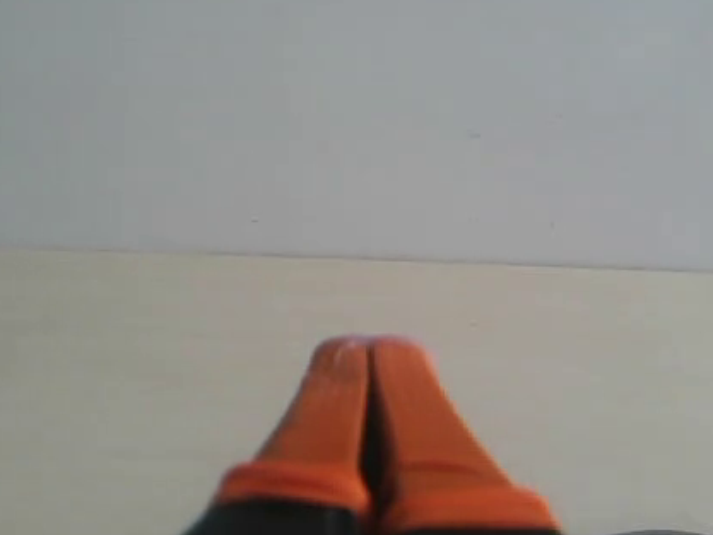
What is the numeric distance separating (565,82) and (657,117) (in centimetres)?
8.1

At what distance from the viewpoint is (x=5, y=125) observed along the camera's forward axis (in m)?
0.618

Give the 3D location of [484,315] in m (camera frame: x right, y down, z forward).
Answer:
(0.100, 0.037, 0.663)

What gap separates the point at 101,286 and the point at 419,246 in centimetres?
25.5

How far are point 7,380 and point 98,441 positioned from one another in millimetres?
85

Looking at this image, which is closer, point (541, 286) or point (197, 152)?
point (197, 152)

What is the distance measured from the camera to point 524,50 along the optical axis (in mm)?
598

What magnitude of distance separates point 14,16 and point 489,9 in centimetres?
32.7

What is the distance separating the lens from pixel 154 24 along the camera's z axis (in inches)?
22.62

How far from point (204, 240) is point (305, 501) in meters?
0.623

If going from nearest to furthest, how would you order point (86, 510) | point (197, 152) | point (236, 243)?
point (86, 510) → point (197, 152) → point (236, 243)

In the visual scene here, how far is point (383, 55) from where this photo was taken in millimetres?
595

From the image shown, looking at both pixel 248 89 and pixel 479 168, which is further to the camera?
pixel 479 168

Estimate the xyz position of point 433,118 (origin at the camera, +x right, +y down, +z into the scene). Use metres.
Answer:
(0.058, -0.113, 0.629)

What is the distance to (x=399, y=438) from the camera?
9.3cm

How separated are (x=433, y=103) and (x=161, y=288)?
25.3 centimetres

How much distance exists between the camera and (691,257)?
723 millimetres

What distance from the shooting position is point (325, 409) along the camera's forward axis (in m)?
0.097

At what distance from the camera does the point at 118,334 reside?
616mm

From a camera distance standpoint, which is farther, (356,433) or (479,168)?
(479,168)

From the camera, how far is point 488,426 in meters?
0.572

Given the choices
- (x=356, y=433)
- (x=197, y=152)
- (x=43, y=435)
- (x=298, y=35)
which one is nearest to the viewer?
(x=356, y=433)

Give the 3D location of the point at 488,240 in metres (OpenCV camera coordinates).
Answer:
(0.110, -0.023, 0.702)
